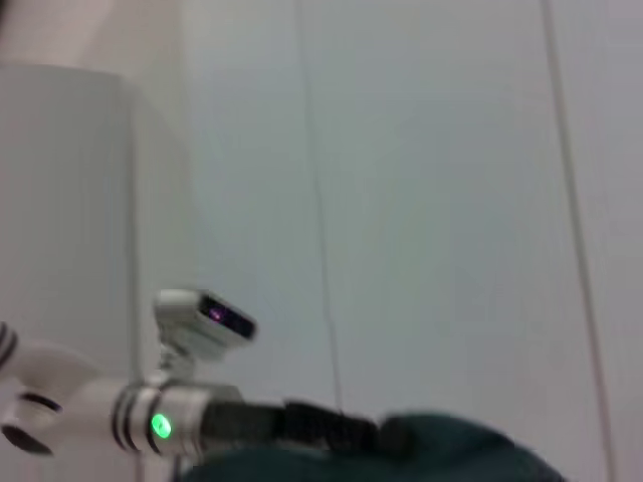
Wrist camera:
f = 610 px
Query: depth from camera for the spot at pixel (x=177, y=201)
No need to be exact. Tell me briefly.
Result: About 1.27 metres from the camera.
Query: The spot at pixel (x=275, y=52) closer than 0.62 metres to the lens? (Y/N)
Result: N.
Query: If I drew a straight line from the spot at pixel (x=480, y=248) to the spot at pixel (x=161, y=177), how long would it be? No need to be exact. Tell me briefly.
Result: Straight line: 0.93 metres.
